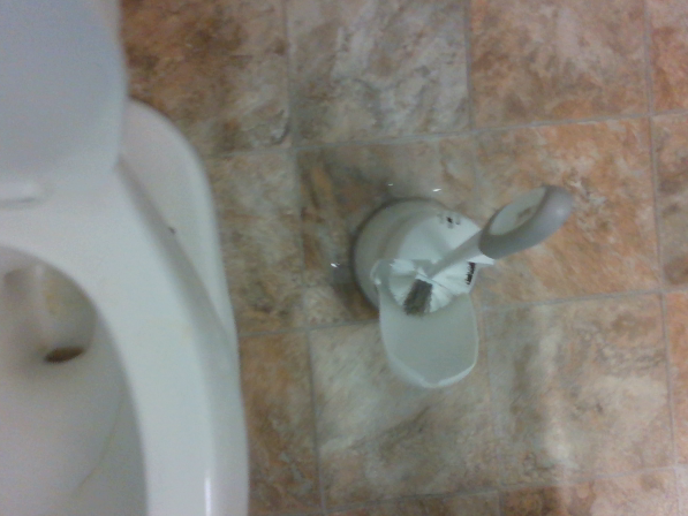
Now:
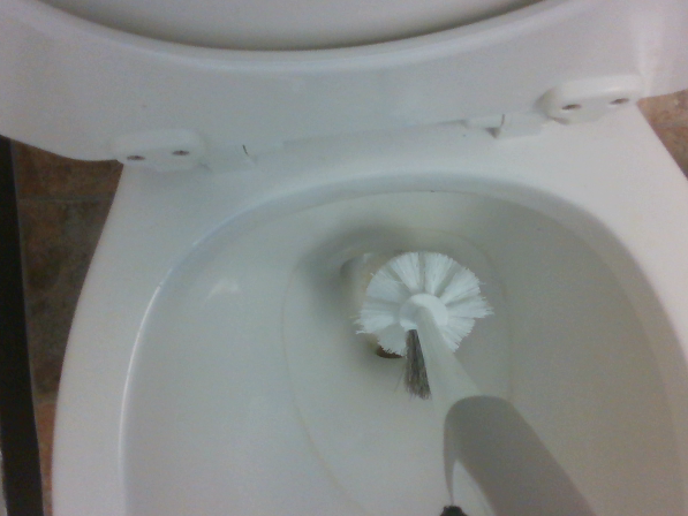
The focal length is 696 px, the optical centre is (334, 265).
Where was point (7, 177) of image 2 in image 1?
out of view
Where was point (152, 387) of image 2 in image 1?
out of view
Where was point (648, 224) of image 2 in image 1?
[102, 248]
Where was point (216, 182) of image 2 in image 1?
out of view
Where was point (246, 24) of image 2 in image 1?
out of view
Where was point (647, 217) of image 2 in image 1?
[101, 242]
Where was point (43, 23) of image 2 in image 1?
out of view
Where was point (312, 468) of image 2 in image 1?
out of view
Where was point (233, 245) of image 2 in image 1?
out of view
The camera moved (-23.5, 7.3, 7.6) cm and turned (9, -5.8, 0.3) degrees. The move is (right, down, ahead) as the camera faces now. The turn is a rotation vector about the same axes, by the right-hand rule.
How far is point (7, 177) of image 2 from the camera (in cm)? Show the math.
Same point in image 1: out of view, so can't triangulate
Depth ≈ 71.0 cm
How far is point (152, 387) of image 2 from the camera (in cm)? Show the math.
Same point in image 1: out of view, so can't triangulate
Depth ≈ 35.7 cm
